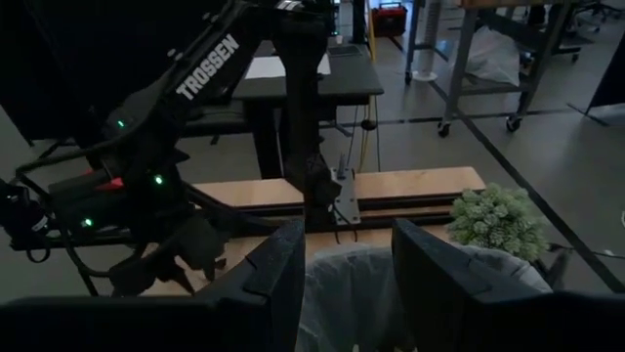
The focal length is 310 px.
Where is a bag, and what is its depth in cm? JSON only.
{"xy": [493, 60], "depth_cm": 216.0}
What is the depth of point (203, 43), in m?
0.384
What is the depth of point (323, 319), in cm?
24.4
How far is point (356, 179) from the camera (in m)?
0.758
